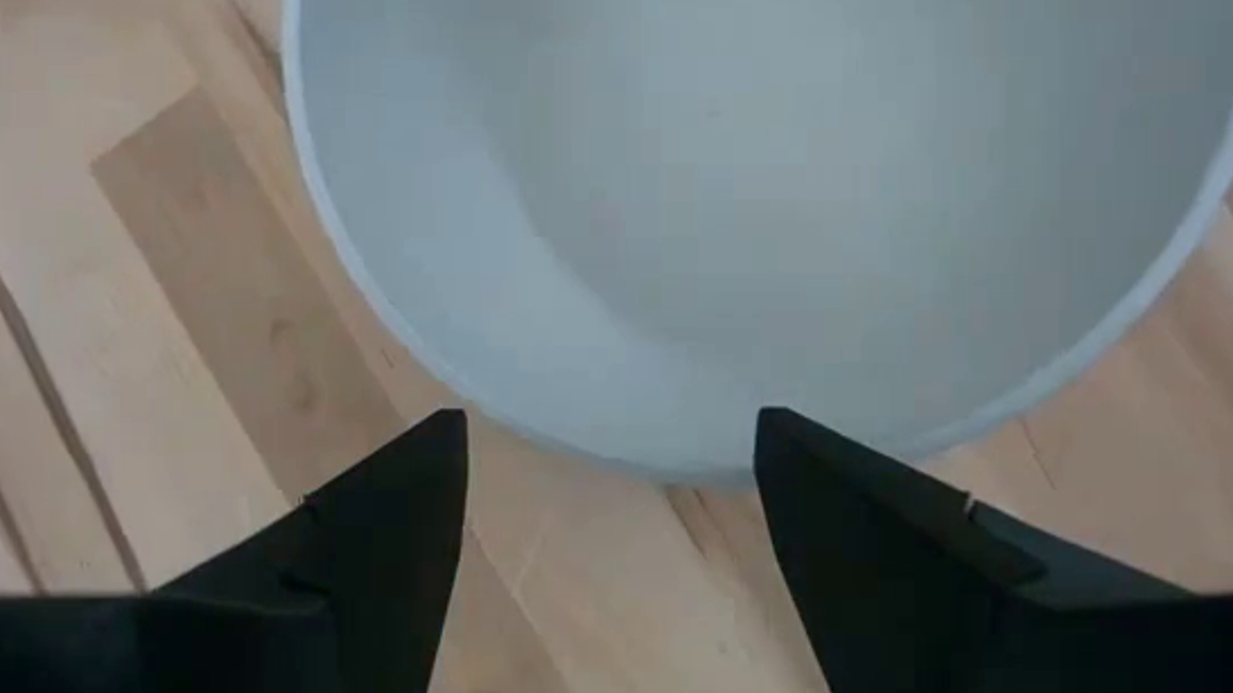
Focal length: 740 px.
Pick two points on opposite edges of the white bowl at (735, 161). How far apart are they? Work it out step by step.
True size ~ 15.1 cm
Edges: (315, 196), (1222, 196)
Size in pixels = 1222 - 315 = 907 px
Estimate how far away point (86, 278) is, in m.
0.225
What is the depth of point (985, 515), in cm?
7.2
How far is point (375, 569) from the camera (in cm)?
6.4
